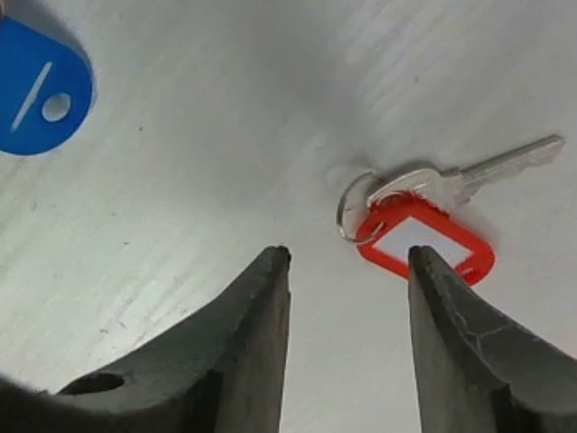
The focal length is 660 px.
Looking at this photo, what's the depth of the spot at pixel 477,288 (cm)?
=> about 19.6 centimetres
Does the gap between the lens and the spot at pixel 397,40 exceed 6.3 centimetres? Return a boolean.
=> true
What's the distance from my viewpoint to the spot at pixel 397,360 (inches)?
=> about 8.4 inches
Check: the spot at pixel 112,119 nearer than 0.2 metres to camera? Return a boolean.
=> true
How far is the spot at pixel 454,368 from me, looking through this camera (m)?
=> about 0.082 metres
